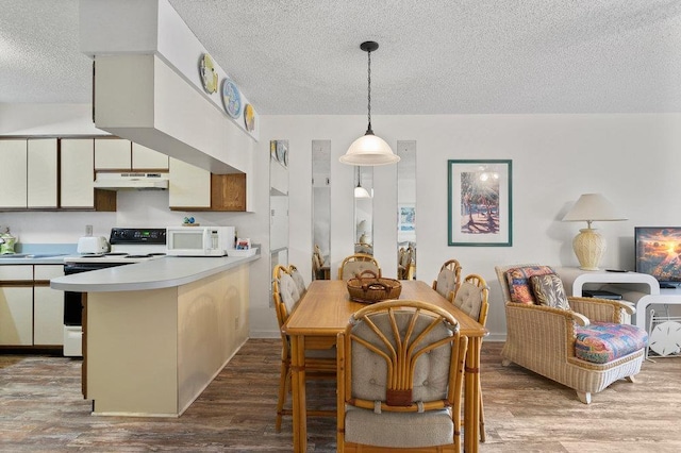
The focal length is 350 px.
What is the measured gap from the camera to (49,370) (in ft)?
9.67

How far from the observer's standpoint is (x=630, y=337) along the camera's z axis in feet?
8.52

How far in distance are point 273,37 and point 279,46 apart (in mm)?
107

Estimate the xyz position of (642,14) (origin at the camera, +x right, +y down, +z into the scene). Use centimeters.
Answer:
(178, -125, 207)

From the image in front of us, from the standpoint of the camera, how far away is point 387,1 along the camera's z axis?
195 cm

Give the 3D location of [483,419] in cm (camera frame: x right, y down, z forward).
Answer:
(84, 114, 207)

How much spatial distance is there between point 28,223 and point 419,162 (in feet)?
14.0

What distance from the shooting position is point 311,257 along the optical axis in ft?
12.8

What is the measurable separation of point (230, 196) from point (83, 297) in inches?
65.7

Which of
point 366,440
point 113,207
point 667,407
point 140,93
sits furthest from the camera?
point 113,207

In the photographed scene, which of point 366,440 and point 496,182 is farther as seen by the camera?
point 496,182

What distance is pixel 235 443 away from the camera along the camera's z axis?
196cm

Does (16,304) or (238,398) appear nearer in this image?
(238,398)

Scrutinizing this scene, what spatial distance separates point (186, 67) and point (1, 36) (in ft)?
4.42

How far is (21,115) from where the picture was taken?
3.63 m

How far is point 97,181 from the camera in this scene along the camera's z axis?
3.44 metres

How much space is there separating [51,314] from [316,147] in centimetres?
302

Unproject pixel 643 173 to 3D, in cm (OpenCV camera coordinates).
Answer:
(326, -57, 378)

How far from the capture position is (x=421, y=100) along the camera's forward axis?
3.44 metres

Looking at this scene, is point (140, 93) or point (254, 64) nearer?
point (140, 93)

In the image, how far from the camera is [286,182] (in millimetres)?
3898

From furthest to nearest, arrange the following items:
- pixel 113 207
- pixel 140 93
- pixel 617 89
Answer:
1. pixel 113 207
2. pixel 617 89
3. pixel 140 93

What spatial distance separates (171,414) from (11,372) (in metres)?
1.79
